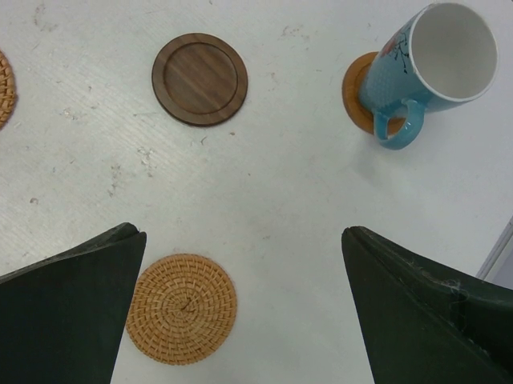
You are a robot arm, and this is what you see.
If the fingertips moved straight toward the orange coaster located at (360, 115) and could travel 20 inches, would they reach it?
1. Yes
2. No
1
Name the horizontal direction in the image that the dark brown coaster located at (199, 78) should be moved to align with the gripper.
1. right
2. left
1
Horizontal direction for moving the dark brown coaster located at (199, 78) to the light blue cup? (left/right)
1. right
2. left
1
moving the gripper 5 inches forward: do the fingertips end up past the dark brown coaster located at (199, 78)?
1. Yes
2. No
2
